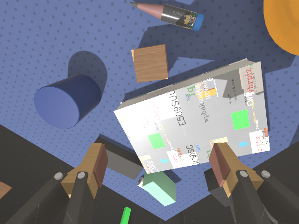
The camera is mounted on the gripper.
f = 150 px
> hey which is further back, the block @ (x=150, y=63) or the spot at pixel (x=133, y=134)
When the block @ (x=150, y=63) and the spot at pixel (x=133, y=134) are compared by camera distance, the farther is the spot at pixel (x=133, y=134).
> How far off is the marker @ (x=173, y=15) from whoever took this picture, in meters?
The distance from the camera to the marker @ (x=173, y=15) is 0.169 m.
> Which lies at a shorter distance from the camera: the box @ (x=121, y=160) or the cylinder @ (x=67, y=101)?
Of the box @ (x=121, y=160) and the cylinder @ (x=67, y=101), the camera is closer to the cylinder.
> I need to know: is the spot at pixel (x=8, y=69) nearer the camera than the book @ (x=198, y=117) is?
nope
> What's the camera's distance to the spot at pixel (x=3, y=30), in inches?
Relative to the camera, the spot at pixel (x=3, y=30) sits at a depth of 8.6 in.
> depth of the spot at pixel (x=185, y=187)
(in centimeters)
Along the camera's viewing axis, the spot at pixel (x=185, y=187) is 31.2 cm out.
